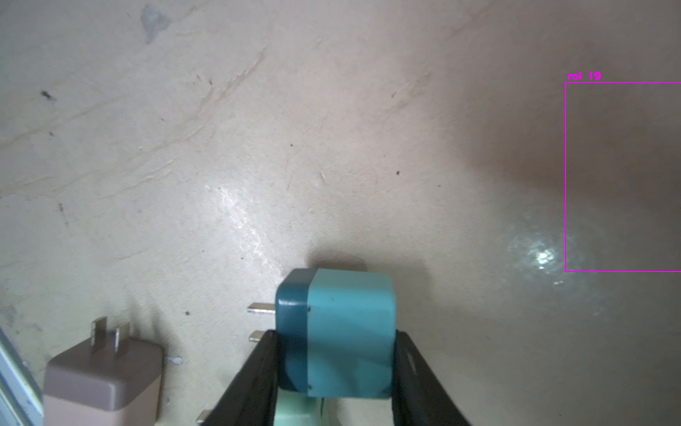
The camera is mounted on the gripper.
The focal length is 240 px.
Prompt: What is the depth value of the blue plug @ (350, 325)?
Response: 3.4 inches

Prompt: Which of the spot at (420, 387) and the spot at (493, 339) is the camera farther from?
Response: The spot at (493, 339)

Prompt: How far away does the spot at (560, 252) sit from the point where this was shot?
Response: 4.4 inches

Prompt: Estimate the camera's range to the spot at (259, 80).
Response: 4.8 inches

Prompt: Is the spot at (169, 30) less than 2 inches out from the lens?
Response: Nope

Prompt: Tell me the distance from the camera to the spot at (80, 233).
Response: 5.3 inches

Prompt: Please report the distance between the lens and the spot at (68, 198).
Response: 5.3 inches

